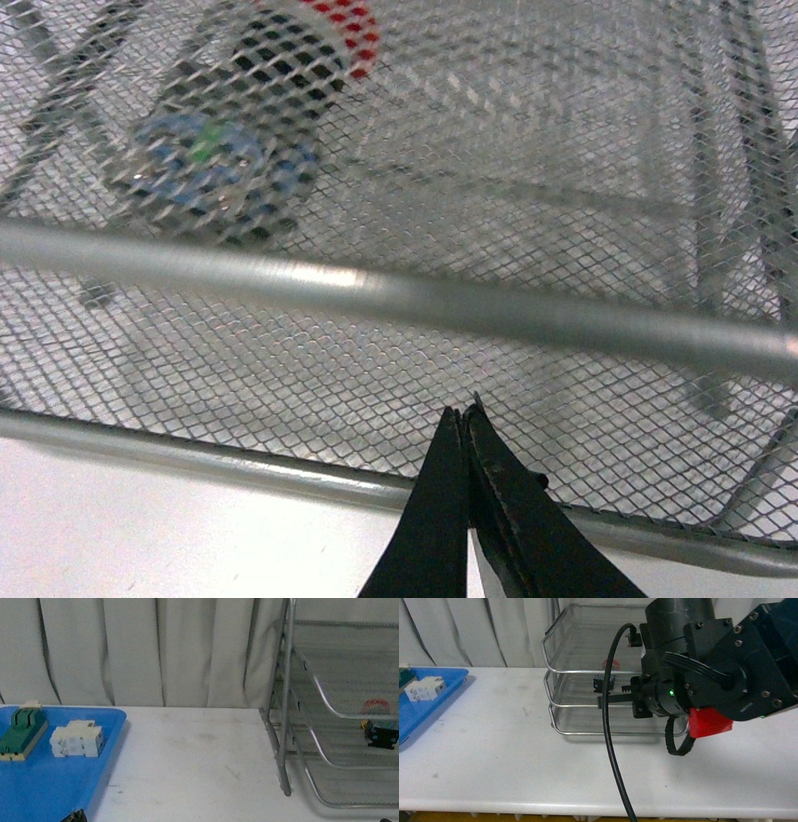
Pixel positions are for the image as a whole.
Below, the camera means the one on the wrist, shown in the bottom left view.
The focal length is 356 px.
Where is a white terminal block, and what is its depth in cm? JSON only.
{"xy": [77, 740], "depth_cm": 56.6}
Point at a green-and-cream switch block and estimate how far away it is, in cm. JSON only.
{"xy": [20, 732], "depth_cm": 59.1}
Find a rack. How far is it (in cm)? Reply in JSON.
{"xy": [286, 690], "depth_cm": 48.4}
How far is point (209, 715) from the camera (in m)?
0.73
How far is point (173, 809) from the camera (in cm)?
49.0
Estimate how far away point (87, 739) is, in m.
0.56
